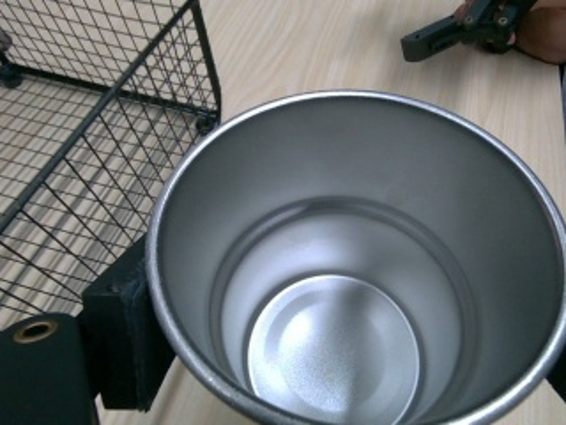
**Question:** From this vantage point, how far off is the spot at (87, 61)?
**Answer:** About 36.0 centimeters.

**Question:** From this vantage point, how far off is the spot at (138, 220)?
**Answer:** About 26.5 centimeters.

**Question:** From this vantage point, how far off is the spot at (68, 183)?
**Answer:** About 28.3 centimeters.

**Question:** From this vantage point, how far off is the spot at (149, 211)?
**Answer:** About 26.5 centimeters.

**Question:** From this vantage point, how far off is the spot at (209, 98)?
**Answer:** About 33.0 centimeters.

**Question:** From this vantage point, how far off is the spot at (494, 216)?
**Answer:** About 7.8 centimeters.

